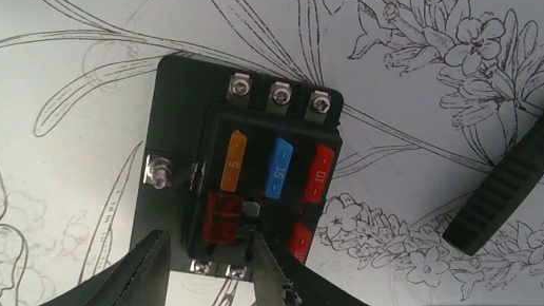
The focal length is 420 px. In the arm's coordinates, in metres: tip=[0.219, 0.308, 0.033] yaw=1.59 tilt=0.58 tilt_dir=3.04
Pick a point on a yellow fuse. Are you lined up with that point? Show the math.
Yellow fuse: at (238, 140)
Going straight down, the gripper lands at: (201, 238)
Offset right in the image: about 0.014 m
Offset up in the image: about 0.036 m
Image right, in the arm's axes = (cos(yaw), sin(yaw)) = (cos(1.59), sin(1.59)) = (-0.019, 1.000)
Image up, in the arm's axes = (-sin(yaw), cos(yaw)) = (-1.000, -0.019)
Move = offset right * image right + offset up * image up = 0.014 * (-0.019, 1.000) + 0.036 * (-1.000, -0.019) = (-0.036, 0.013) m
Target = tip + move = (0.219, 0.308) + (-0.036, 0.013) = (0.183, 0.321) m
Distance to move = sqrt((-0.036)^2 + 0.013^2) = 0.038 m
Lined up (within 0.02 m)? 0.038 >= 0.02, so no
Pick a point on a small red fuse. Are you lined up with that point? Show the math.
Small red fuse: at (323, 161)
Going straight down, the gripper lands at: (201, 238)
Offset right in the image: about 0.043 m
Offset up in the image: about 0.028 m
Image right, in the arm's axes = (cos(yaw), sin(yaw)) = (cos(1.59), sin(1.59)) = (-0.019, 1.000)
Image up, in the arm's axes = (-sin(yaw), cos(yaw)) = (-1.000, -0.019)
Move = offset right * image right + offset up * image up = 0.043 * (-0.019, 1.000) + 0.028 * (-1.000, -0.019) = (-0.029, 0.042) m
Target = tip + move = (0.219, 0.308) + (-0.029, 0.042) = (0.190, 0.350) m
Distance to move = sqrt((-0.029)^2 + 0.042^2) = 0.051 m
Lined up (within 0.02 m)? 0.051 >= 0.02, so no
